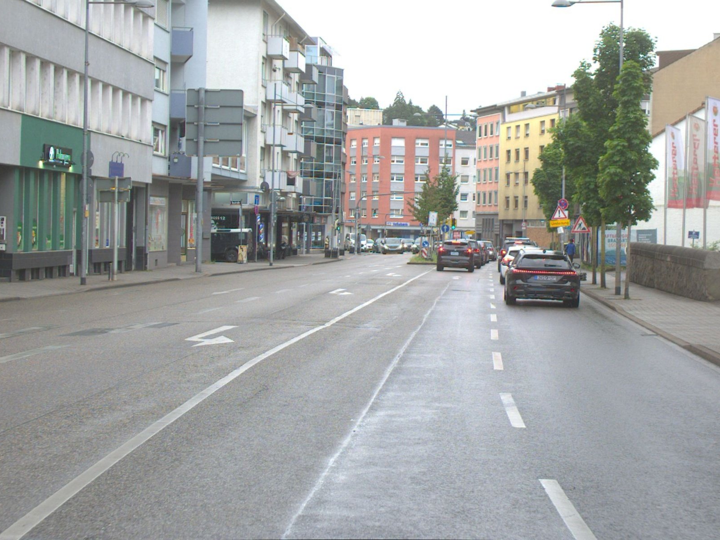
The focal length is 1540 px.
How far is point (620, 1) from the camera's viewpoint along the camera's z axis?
46.2 m

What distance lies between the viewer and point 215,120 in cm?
6684

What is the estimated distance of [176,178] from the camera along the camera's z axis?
67.3 meters

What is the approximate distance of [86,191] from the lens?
174ft

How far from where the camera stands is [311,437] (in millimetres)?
12464

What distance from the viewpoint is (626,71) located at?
50519 millimetres

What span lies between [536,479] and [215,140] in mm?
57184

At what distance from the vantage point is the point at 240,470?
10.6 m

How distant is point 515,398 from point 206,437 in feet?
17.0

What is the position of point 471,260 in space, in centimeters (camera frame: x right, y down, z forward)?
(555, -45, 7639)

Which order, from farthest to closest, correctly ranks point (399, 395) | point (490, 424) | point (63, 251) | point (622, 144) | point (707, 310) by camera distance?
point (63, 251) > point (622, 144) > point (707, 310) > point (399, 395) > point (490, 424)

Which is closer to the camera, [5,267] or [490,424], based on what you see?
[490,424]

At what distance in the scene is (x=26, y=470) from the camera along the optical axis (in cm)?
1027

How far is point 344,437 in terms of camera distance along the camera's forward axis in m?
12.6

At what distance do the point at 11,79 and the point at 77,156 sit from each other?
612 cm

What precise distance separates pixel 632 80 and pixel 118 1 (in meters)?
21.9

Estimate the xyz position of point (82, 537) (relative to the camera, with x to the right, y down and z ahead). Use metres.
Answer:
(-1.45, 1.39, 8.05)

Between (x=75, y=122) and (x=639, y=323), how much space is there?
24.7m

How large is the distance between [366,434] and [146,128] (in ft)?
164

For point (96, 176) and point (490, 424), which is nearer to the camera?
point (490, 424)

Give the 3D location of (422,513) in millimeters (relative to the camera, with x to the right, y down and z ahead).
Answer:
(374, 1441, 9181)

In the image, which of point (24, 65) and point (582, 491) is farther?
point (24, 65)

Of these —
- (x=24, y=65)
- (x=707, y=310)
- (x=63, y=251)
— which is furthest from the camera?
(x=63, y=251)
